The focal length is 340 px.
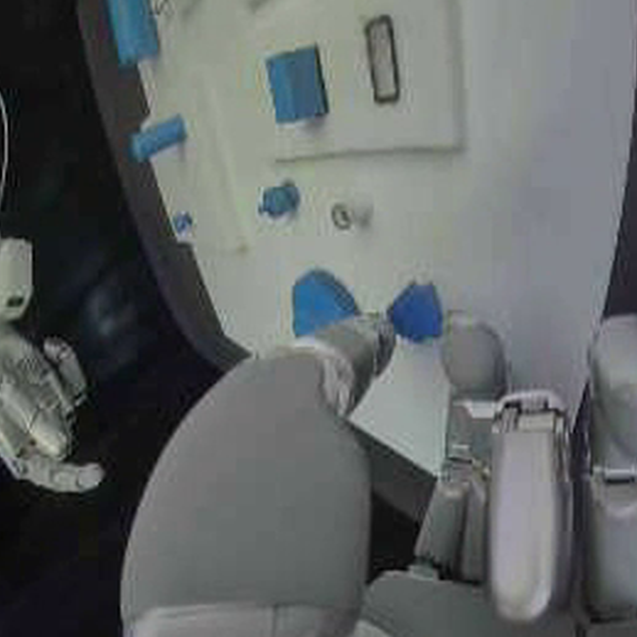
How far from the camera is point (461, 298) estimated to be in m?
0.129

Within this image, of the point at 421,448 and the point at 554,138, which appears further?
the point at 421,448

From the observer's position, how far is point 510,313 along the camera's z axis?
0.373 feet

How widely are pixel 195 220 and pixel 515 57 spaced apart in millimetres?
266

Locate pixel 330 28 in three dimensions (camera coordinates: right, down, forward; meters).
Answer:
(0.000, -0.090, 0.113)

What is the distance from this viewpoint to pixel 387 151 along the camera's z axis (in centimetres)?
12.7

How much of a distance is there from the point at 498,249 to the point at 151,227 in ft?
1.760

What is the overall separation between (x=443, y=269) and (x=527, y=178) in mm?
47

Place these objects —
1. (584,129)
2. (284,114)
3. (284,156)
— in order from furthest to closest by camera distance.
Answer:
1. (284,156)
2. (284,114)
3. (584,129)

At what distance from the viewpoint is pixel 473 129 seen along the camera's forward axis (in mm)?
97

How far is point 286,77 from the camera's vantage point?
0.118 meters

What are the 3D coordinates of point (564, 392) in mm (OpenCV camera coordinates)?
(97, 21, 106)

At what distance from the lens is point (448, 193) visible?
11.5cm

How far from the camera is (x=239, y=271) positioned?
0.287 meters

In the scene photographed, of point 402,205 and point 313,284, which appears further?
point 313,284

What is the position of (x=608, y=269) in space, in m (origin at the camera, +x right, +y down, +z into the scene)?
(0.091, -0.017, 0.079)

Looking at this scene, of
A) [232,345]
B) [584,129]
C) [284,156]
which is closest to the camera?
[584,129]

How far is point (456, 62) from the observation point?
0.291ft

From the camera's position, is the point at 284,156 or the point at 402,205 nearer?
the point at 402,205

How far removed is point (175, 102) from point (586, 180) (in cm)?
28.6

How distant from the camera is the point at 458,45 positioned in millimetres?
88

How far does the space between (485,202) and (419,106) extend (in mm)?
35

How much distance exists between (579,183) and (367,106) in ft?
0.251
